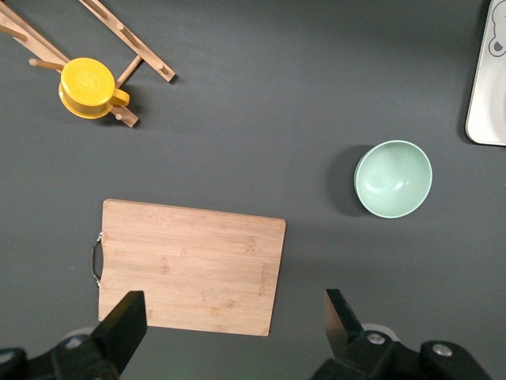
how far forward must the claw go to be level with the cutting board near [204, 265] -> ~40.2 cm
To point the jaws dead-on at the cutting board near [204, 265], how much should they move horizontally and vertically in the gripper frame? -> left by 8.6 cm, down by 10.9 cm
